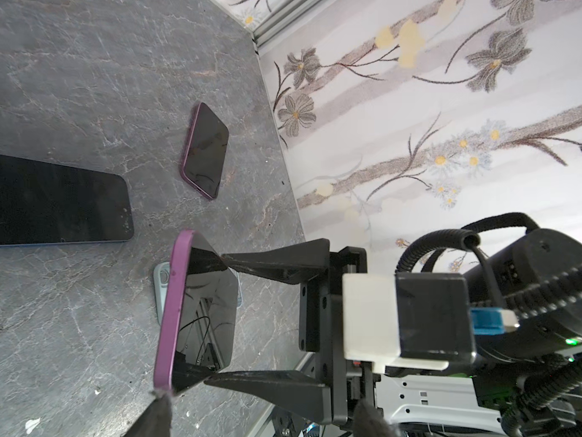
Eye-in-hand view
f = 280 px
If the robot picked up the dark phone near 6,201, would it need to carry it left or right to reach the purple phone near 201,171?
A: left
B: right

B

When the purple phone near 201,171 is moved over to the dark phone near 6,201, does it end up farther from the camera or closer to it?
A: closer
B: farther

A

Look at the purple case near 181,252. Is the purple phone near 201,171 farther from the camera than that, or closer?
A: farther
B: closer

A

